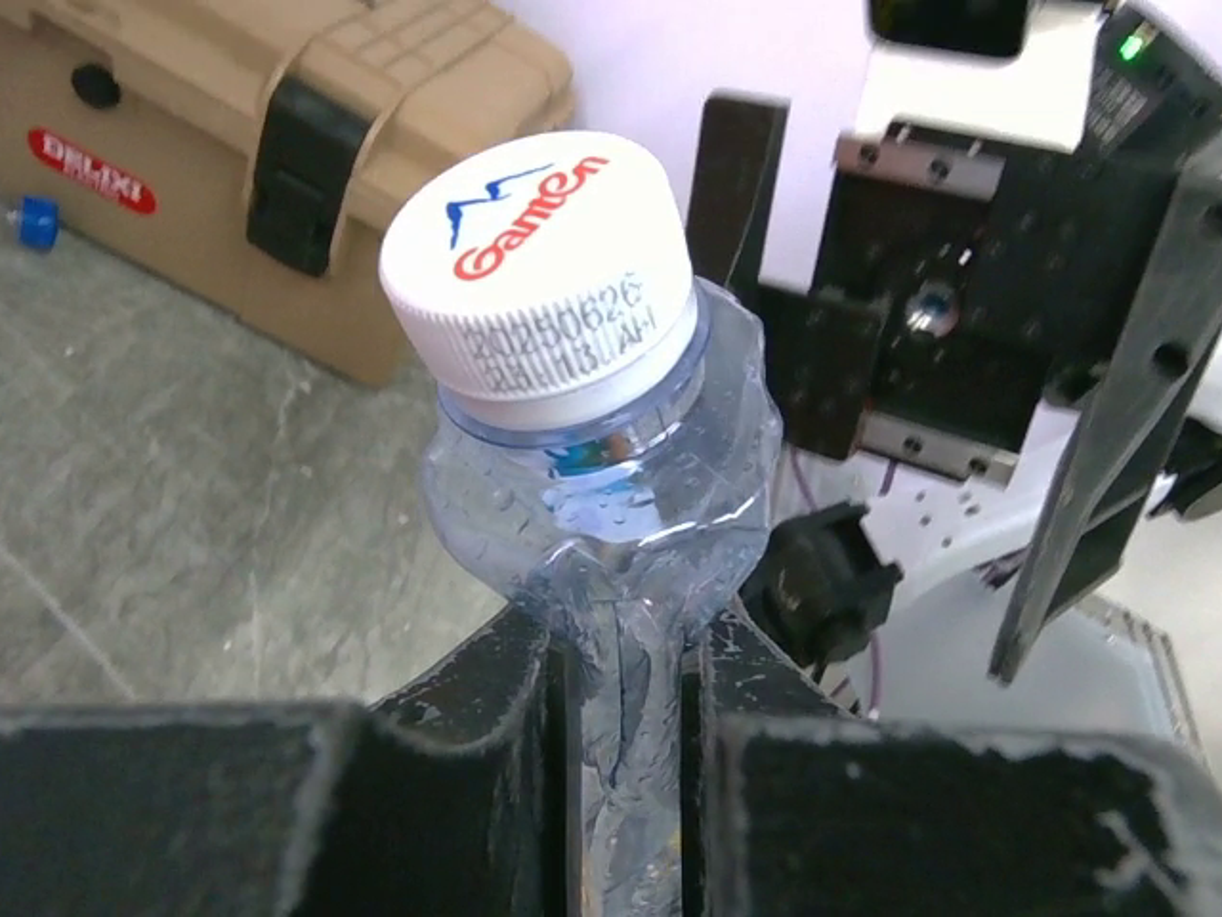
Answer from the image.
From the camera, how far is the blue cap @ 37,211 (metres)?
0.509 m

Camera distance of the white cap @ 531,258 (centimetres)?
9.5 cm

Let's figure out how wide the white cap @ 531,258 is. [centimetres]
3.6 cm

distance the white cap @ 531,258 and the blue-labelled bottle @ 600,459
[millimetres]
26 mm

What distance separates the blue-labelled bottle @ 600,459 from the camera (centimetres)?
10.6 cm

